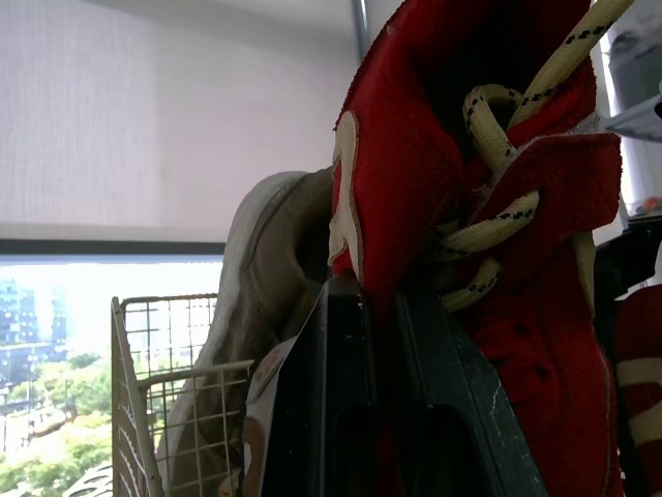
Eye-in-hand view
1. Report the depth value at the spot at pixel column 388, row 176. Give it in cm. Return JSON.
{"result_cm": 7.6}
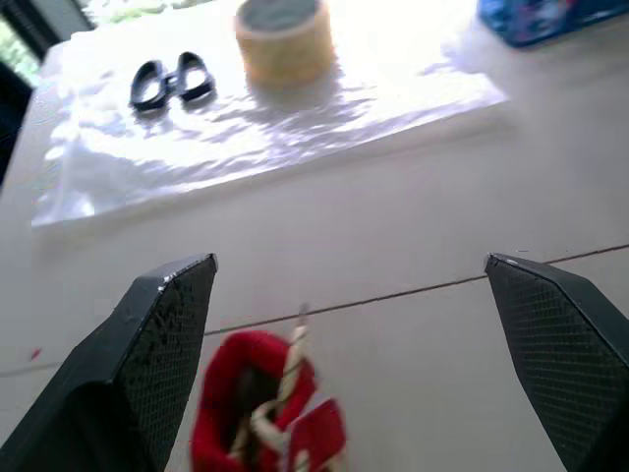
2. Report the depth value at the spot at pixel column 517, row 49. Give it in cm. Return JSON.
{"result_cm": 36.9}
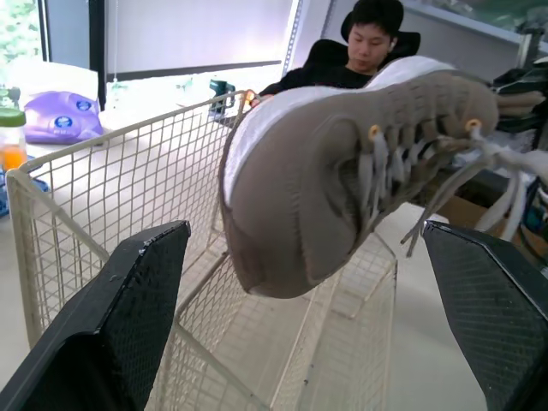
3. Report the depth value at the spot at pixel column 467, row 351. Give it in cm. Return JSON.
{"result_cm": 7.8}
